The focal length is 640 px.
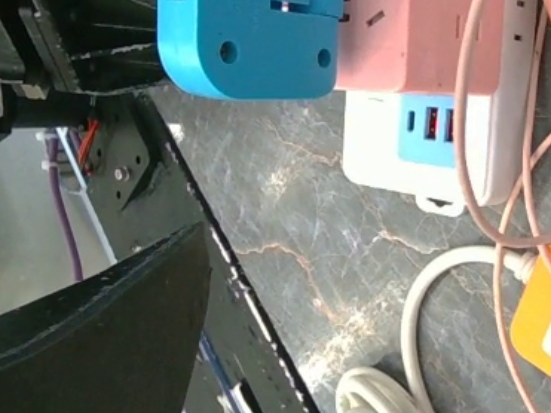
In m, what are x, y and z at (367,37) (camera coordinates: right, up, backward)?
(0.029, 0.053, -0.199)

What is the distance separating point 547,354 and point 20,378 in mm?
193

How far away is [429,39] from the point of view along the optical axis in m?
0.196

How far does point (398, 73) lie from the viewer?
0.192 m

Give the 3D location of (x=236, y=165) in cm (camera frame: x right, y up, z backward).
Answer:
(-2.1, 2.5, -40.5)

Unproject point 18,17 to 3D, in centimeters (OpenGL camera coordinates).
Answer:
(-8.6, 6.5, -23.5)

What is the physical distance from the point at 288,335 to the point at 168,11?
0.825 ft

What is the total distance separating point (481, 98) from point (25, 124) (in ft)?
1.164

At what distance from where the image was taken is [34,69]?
25.4 centimetres

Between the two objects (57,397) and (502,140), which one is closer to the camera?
(57,397)

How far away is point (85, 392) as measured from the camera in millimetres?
98

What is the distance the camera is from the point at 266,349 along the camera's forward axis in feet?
1.320

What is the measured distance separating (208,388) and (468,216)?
0.239 m

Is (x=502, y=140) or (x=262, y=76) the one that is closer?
(x=262, y=76)

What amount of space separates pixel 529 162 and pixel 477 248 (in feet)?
0.148

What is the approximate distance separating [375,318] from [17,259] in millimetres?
459

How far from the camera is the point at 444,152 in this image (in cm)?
24.7

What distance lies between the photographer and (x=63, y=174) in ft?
1.915

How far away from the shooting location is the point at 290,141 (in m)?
0.364

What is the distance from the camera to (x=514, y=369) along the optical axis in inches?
10.47

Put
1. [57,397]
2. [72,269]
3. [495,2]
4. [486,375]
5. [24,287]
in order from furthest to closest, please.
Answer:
[24,287], [72,269], [486,375], [495,2], [57,397]

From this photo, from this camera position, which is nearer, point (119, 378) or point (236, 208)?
point (119, 378)

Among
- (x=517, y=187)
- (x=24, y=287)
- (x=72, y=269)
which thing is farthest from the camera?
(x=24, y=287)
